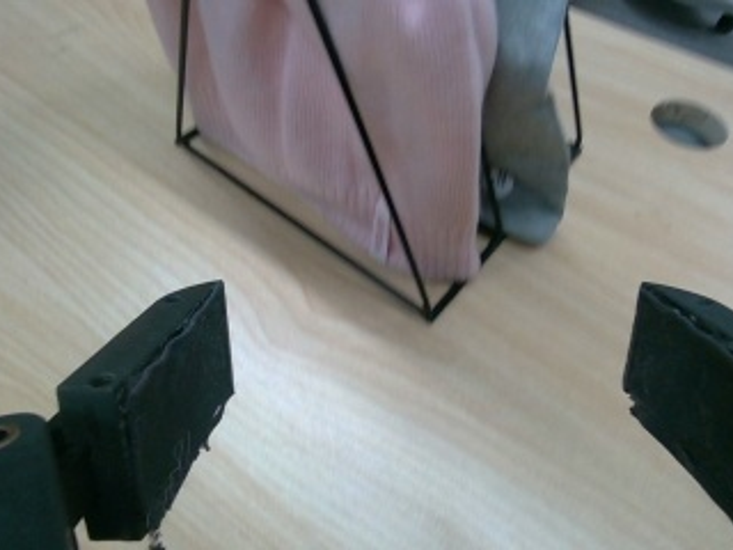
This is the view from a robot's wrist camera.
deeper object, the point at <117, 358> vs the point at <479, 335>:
The point at <479, 335>.
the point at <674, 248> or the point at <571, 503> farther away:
The point at <674, 248>.
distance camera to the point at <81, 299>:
9.6 in.
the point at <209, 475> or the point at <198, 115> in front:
The point at <209, 475>.
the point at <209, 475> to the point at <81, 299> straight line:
4.4 in.
